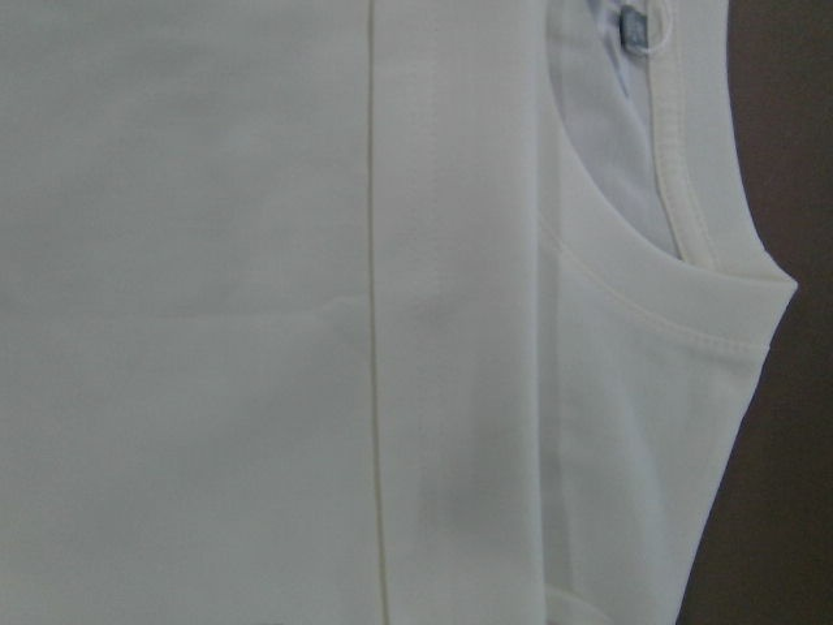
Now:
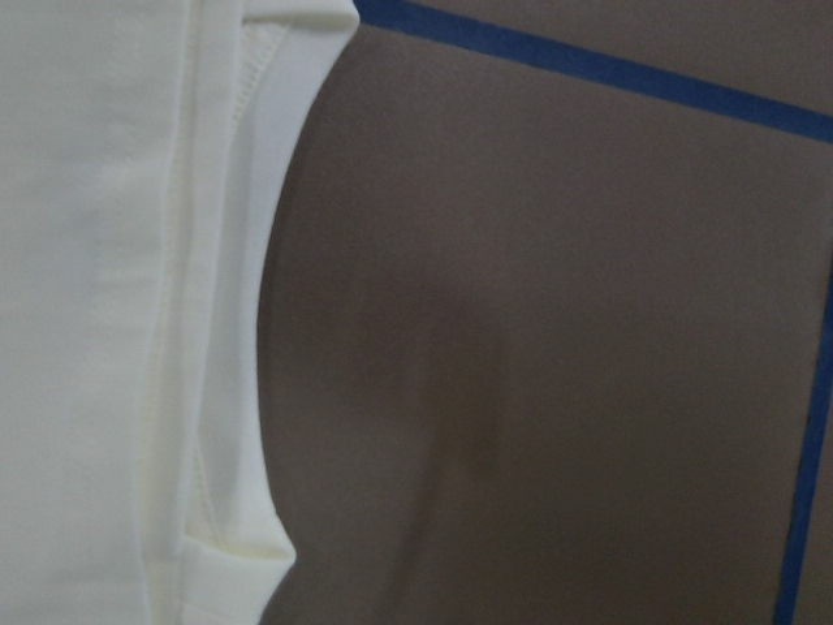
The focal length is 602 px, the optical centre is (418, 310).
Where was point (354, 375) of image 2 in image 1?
[815, 122]
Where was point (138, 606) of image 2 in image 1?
[662, 334]
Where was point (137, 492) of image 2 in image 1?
[651, 229]
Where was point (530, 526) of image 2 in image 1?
out of view
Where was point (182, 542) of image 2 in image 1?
[693, 275]
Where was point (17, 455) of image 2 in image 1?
[554, 197]
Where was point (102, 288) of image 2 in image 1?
[607, 49]
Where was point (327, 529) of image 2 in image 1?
[808, 267]
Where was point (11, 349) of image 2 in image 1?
[543, 105]
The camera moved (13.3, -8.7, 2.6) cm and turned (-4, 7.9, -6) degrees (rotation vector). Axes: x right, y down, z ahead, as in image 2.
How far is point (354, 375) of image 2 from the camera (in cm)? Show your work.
Match in image 1: (815, 122)
Lens distortion: small
With the camera's turn undone = (815, 122) rotated by (4, -7.9, 6) degrees = (730, 128)
Shift in x = 730 - 354 = 376 px
Pixels from centre = 730 - 418 = 312 px
Depth = (focal length * move right - pixels from centre * move ahead) / shift = (602 * 13.3 - 312 * 2.6) / 376 = (8006.6 - 811.2) / 376 = 7195.4 / 376 = 19.1 cm
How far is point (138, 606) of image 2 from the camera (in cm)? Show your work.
Match in image 1: (662, 334)
Lens distortion: small
With the camera's turn undone = (662, 334) rotated by (4, -7.9, 6) degrees = (568, 312)
Shift in x = 568 - 138 = 430 px
Pixels from centre = 568 - 418 = 150 px
Depth = (focal length * move right - pixels from centre * move ahead) / shift = (602 * 13.3 - 150 * 2.6) / 430 = (8006.6 - 390) / 430 = 7616.6 / 430 = 17.7 cm
